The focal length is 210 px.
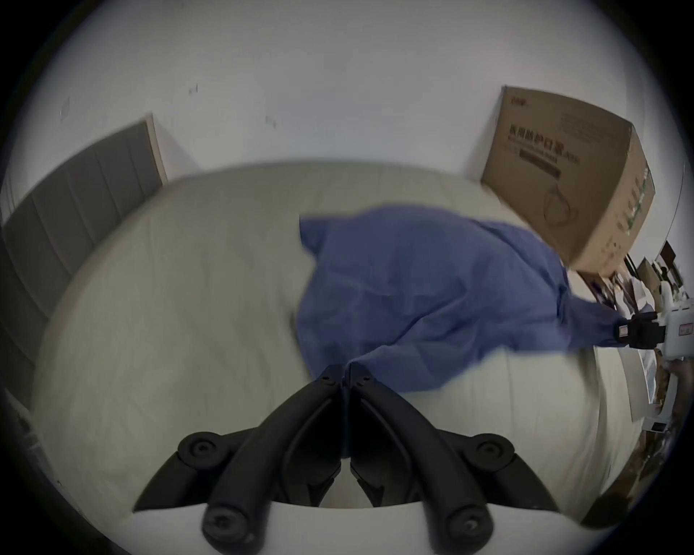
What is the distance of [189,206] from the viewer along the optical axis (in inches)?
17.30

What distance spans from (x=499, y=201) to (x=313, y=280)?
28.65 inches

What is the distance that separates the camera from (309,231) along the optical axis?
0.325m

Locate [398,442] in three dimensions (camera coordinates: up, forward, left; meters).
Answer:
(-0.053, 0.051, -0.016)

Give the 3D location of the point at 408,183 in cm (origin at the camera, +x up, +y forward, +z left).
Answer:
(28.4, 55.5, -18.2)

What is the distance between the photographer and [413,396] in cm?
15.6

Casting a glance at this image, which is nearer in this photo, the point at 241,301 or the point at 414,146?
the point at 241,301

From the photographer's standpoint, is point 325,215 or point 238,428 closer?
point 238,428

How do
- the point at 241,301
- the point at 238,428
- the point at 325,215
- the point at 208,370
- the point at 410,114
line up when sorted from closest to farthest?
the point at 238,428
the point at 208,370
the point at 241,301
the point at 325,215
the point at 410,114

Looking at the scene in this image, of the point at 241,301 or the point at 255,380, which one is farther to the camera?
the point at 241,301

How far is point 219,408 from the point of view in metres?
0.142

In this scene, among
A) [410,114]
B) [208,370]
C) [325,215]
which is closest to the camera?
[208,370]

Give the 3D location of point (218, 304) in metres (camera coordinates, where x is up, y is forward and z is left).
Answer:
(-0.032, 0.226, 0.163)

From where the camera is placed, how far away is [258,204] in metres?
0.419

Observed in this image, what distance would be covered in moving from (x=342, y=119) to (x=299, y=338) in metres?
0.759

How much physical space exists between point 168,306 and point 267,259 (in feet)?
0.545

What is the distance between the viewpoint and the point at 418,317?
19.8 centimetres

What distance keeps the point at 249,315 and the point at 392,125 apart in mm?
787

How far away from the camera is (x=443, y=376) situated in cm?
16.1

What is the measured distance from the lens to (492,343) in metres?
0.184

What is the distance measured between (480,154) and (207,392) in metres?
1.104

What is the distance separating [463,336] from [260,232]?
342 mm

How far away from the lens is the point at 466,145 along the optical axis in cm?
64.9
